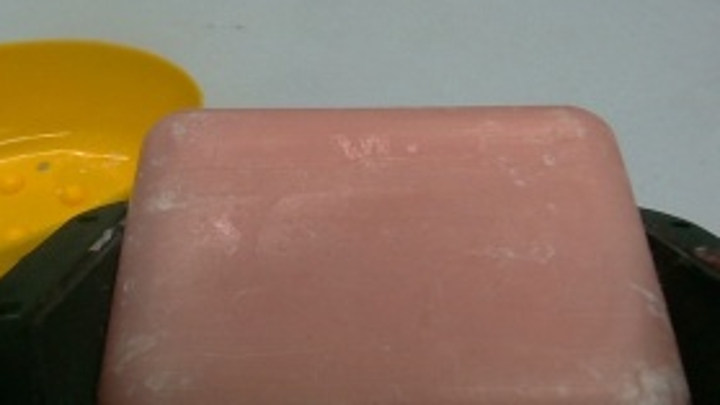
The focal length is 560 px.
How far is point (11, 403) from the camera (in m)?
0.06
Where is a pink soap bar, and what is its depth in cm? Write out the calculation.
Location: (388, 308)
Edge pixels: (117, 285), (656, 285)
Apparent size = 656 - 117 = 539 px
True size ≈ 7.1 cm
Depth = focal length · true size / apparent size = 560 · 7.1 / 539 = 7.4 cm
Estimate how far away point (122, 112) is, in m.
0.18
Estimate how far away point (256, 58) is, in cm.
25.3
